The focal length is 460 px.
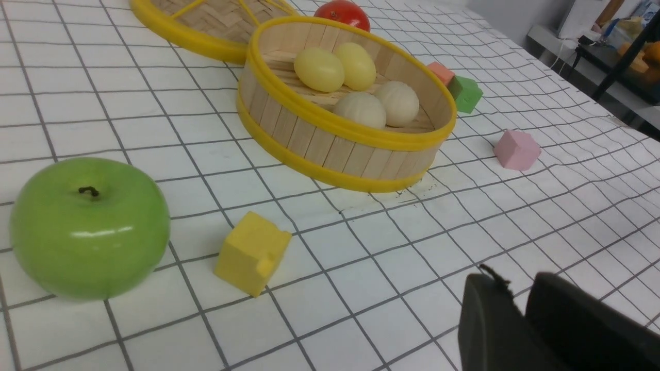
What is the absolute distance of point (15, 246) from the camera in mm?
239

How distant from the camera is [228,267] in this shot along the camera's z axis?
0.302 metres

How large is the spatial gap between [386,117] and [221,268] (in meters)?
0.223

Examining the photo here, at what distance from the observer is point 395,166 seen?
16.64 inches

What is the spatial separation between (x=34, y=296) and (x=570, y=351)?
0.896 feet

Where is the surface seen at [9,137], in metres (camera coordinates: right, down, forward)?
(-0.230, -0.039, 0.333)

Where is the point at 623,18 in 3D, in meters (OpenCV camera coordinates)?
(0.870, -0.517, 1.394)

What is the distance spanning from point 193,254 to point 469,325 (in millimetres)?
245

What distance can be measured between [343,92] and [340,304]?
243 mm

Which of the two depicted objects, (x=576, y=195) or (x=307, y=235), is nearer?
(x=307, y=235)

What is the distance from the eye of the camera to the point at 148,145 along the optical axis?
1.242 ft

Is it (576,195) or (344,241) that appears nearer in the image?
(344,241)

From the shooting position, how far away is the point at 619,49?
1257 mm

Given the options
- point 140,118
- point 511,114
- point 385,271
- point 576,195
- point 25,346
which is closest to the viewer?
point 25,346

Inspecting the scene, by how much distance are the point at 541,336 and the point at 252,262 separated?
0.695 feet

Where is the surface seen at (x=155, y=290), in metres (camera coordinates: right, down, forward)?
(-0.109, 0.061, 0.290)

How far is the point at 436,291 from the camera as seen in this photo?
370mm

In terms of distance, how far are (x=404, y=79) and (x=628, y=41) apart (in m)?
1.069

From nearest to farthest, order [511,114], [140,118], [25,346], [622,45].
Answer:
[25,346] < [140,118] < [511,114] < [622,45]

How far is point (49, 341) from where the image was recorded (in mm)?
248

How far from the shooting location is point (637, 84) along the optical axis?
3.475 feet

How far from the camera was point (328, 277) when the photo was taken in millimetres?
344

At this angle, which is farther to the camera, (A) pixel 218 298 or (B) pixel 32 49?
(B) pixel 32 49
